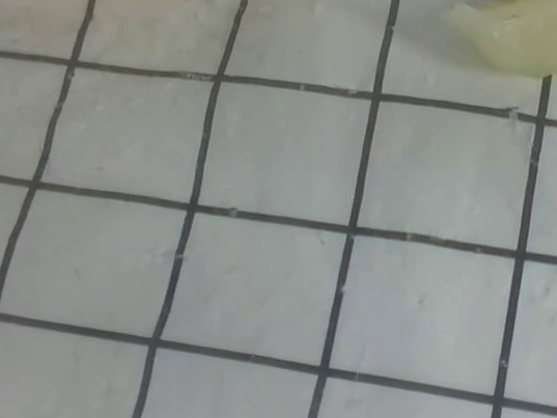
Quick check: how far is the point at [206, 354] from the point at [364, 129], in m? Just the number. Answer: 0.078
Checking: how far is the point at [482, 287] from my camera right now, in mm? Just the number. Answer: 253
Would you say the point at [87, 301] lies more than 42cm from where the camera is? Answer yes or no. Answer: No
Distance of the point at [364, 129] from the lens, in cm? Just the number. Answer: 27.6
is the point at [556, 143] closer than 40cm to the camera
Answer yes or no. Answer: Yes
